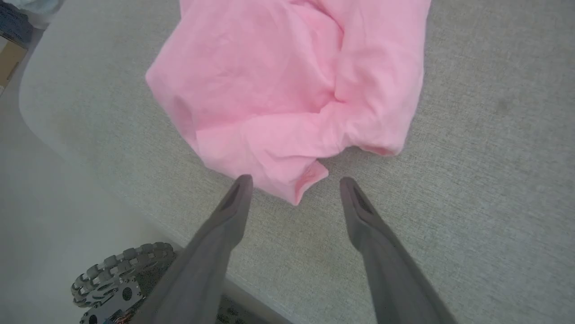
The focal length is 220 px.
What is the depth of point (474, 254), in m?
0.136
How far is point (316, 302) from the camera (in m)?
0.163
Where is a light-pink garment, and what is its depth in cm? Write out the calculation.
Pixel: (284, 78)
Opposite edges: (159, 102), (417, 102)
Apparent size = 417 - 159 = 258 px
Actual size ≈ 16.2 cm
Distance from the camera = focal length × actual size / apparent size = 220 × 16.2 / 258 = 13.8 cm
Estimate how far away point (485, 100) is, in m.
0.148
